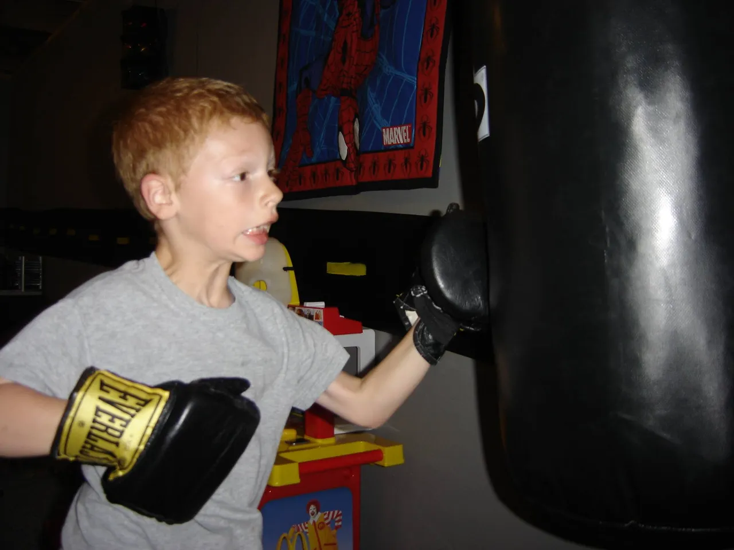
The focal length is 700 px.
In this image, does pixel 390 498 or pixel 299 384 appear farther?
pixel 390 498

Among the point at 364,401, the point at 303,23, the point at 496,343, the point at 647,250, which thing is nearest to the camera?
the point at 647,250

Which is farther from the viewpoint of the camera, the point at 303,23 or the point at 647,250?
the point at 303,23

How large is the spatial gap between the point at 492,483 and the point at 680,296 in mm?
1207

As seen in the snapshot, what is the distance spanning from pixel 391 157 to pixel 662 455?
153cm

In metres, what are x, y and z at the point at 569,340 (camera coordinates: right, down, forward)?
(0.27, 0.09, 0.93)

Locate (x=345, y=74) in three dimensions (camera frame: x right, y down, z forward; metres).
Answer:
(-0.07, -0.70, 2.45)

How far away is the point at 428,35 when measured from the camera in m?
2.06

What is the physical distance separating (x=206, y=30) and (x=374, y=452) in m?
2.85

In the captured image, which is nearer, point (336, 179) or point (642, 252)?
point (642, 252)

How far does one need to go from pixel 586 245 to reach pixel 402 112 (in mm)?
1371

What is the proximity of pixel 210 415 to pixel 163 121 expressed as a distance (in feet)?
1.54

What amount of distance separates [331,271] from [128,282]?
152cm

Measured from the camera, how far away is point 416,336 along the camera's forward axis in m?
1.30

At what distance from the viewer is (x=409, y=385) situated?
1.32m

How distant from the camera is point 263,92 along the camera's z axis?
3.32 metres

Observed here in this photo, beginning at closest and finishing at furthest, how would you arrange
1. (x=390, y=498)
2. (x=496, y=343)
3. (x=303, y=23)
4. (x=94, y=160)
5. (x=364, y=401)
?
1. (x=496, y=343)
2. (x=364, y=401)
3. (x=390, y=498)
4. (x=303, y=23)
5. (x=94, y=160)

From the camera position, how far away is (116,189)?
5.49 meters

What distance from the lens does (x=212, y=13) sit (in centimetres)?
390

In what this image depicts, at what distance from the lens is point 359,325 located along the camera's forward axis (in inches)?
91.2

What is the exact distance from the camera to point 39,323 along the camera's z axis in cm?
98

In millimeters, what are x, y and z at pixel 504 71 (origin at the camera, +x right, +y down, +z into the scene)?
(196, -291, 1005)

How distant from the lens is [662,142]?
0.87 meters
